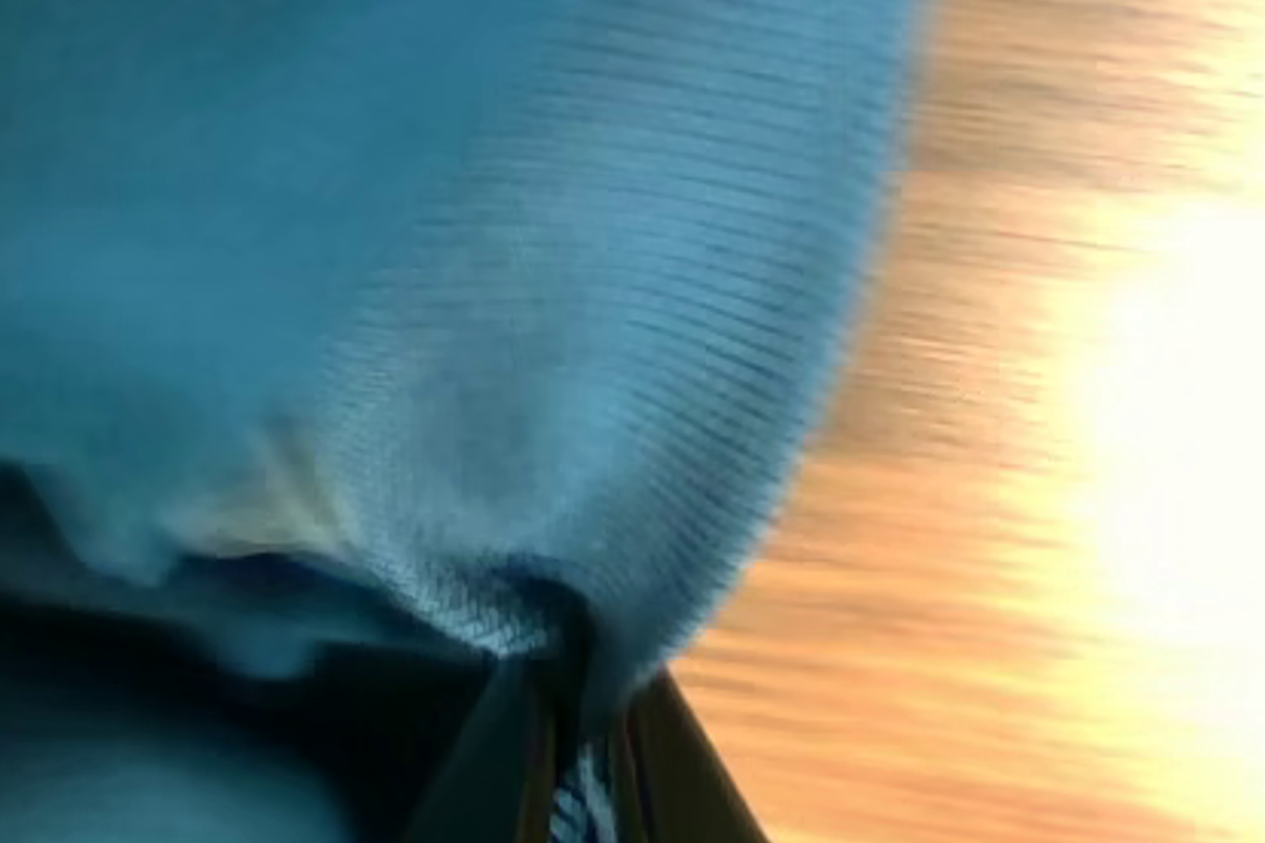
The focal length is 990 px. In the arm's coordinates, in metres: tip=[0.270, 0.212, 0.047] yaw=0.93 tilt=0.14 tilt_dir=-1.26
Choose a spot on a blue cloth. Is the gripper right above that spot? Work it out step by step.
Blue cloth: pixel (264, 132)
Spot straight below the gripper: (632, 359)
Offset right in the picture ≈ -0.044 m
Offset up in the picture ≈ 0.038 m
Picture right, in the arm's axes = (cos(yaw), sin(yaw)) = (cos(0.93), sin(0.93)) = (0.598, 0.802)
Picture up, in the arm's axes = (-sin(yaw), cos(yaw)) = (-0.802, 0.598)
Move = offset right × picture right + offset up × picture up = -0.044 × (0.598, 0.802) + 0.038 × (-0.802, 0.598) = (-0.057, -0.013) m
Target = tip + move = (0.270, 0.212) + (-0.057, -0.013) = (0.213, 0.199) m
Length of the move = √((-0.057)² + (-0.013)²) = 0.058 m
Lined up (within 0.02 m)? 0.058 ≥ 0.02, so no
